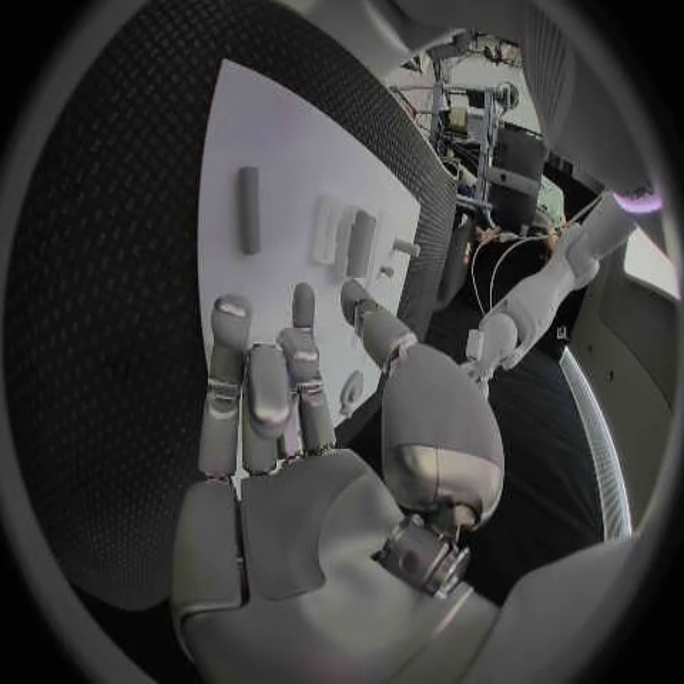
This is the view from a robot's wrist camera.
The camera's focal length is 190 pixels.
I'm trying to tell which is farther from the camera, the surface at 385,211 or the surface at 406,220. The surface at 406,220.
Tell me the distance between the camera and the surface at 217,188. 0.10m.
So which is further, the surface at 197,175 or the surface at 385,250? The surface at 385,250.
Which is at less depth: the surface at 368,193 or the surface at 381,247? The surface at 368,193.
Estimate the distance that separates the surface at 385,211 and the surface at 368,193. 0.05m.
